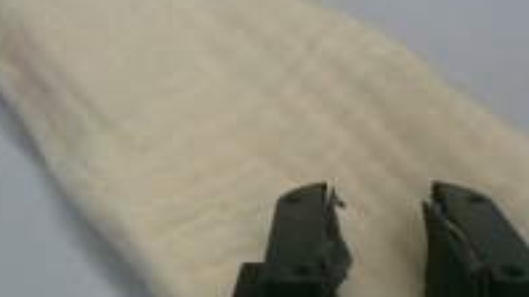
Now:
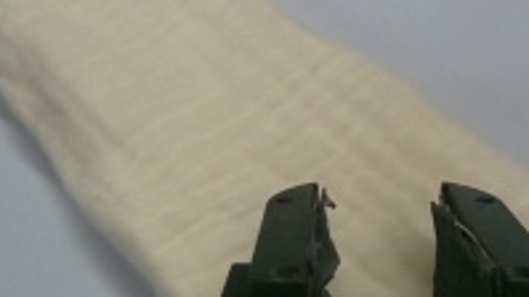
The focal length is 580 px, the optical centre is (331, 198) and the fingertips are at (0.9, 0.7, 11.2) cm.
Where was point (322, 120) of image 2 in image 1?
[324, 103]
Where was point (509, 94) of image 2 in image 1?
[522, 64]
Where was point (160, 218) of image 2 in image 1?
[155, 208]
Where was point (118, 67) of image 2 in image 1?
[109, 42]
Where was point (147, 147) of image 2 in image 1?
[141, 132]
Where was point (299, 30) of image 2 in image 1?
out of view
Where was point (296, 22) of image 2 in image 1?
out of view
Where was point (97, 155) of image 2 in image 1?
[85, 136]
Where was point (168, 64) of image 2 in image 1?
[161, 34]
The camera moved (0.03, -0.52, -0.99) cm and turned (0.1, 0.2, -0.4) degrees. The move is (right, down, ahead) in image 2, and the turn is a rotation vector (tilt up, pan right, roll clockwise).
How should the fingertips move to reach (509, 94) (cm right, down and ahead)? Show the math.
Same point in image 1: (522, 64)
Lens distortion: small
With the camera's turn undone = (522, 64) rotated by (-0.1, -0.2, 0.4) degrees = (521, 67)
Disparity in y = 67 − 94 = -27 px
Pixels from centre = 67 − 198 = -131 px
Depth = (focal length × move down − pixels from centre × move ahead) ÷ disparity = (580 × (-0.52) − (-131) × (-0.99)) ÷ (-27) = (-301.6 − 129.69) ÷ (-27) = -431.29 ÷ (-27) = 16.0 cm
Right of the camera = (x − centre x) × depth ÷ focal length = (509 − 331) × 16.0 ÷ 580 = 4.9 cm
Down from the camera = (y − centre y) × depth ÷ focal length = (94 − 198) × 16.0 ÷ 580 = -2.9 cm
Offset = (right, down, depth) − fingertips = (4.9, -2.9, 16.0) − (0.9, 0.7, 11.2) = (4.0, -3.6, 4.8) cm
Between the fingers? no
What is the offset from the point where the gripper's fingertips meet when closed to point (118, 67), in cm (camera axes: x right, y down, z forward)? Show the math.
Same point in image 1: (109, 42)
Lens distortion: small
With the camera's turn undone = (109, 42) rotated by (-0.1, -0.2, 0.4) degrees = (108, 41)
Disparity in y = 41 − 67 = -26 px
Pixels from centre = 41 − 198 = -157 px
Depth = (focal length × move down − pixels from centre × move ahead) ÷ disparity = (580 × (-0.52) − (-157) × (-0.99)) ÷ (-26) = (-301.6 − 155.43) ÷ (-26) = -457.03 ÷ (-26) = 17.6 cm
Right of the camera = (x − centre x) × depth ÷ focal length = (118 − 331) × 17.6 ÷ 580 = -6.5 cm
Down from the camera = (y − centre y) × depth ÷ focal length = (67 − 198) × 17.6 ÷ 580 = -4.0 cm
Offset = (right, down, depth) − fingertips = (-6.5, -4.0, 17.6) − (0.9, 0.7, 11.2) = (-7.4, -4.7, 6.4) cm
Between the fingers? no
